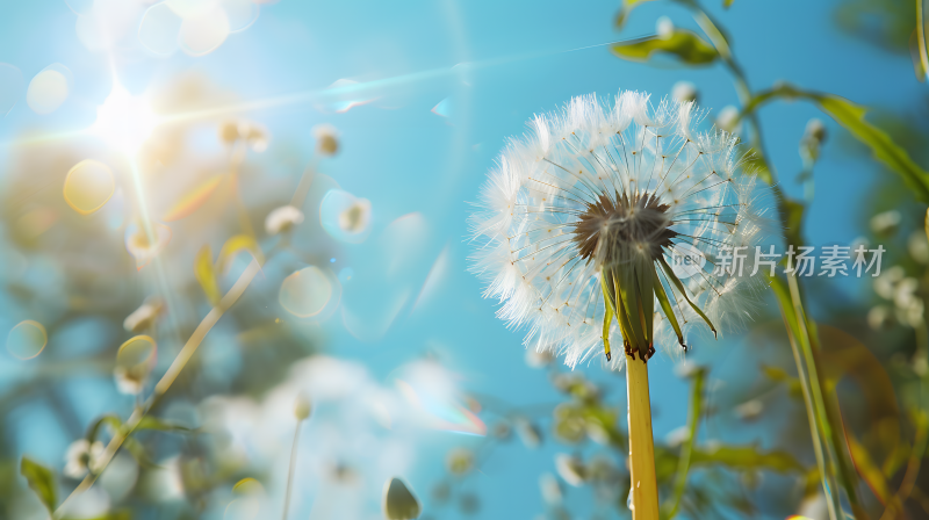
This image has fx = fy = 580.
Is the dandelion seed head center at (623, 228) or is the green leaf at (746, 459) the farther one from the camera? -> The green leaf
